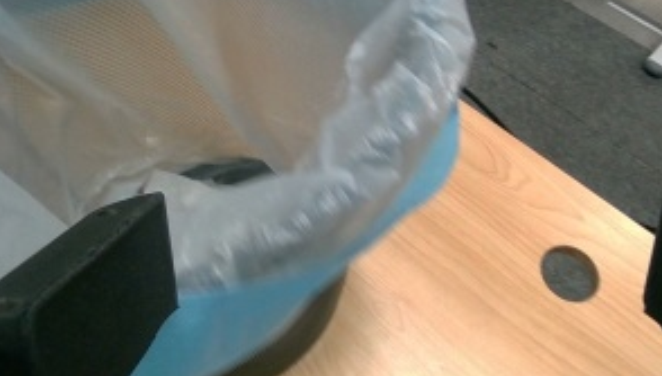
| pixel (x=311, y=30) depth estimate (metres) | 0.277 |
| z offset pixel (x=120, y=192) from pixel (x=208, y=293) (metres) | 0.256 |
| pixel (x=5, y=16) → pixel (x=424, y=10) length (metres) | 0.211 |
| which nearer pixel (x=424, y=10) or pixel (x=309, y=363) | pixel (x=424, y=10) |
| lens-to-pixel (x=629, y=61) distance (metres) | 1.368 |
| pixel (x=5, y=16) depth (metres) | 0.246 |
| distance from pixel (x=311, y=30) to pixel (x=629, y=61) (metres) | 1.433 |
